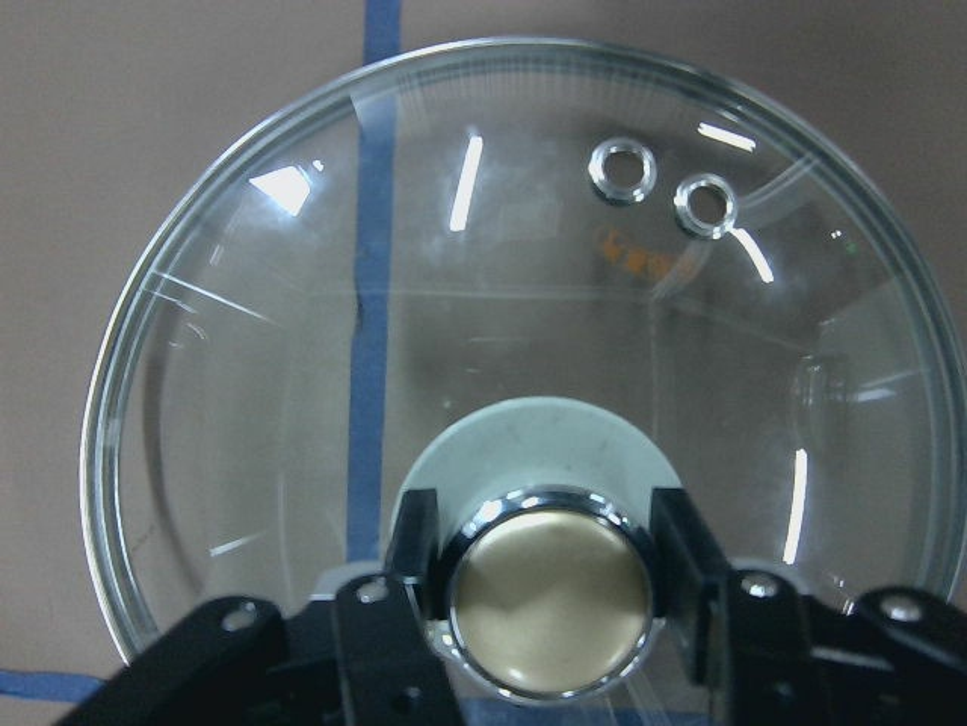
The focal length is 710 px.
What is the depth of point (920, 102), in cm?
19.4
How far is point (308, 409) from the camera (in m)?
0.210
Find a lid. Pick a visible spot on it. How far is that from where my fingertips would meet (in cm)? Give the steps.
Where the fingertips would meet: pixel (546, 532), depth ≈ 15.9 cm
Lid: pixel (475, 226), depth ≈ 20.0 cm
Forward = object depth − fingertip depth = 20.0 − 15.9 = 4.1 cm
Right of the fingertips ≈ -1.7 cm
Down from the fingertips ≈ -7.7 cm
Distance = √(forward² + right² + down²) = √(4.1² + (-1.7)² + (-7.7)²) = 8.9 cm
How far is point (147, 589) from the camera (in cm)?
21.7
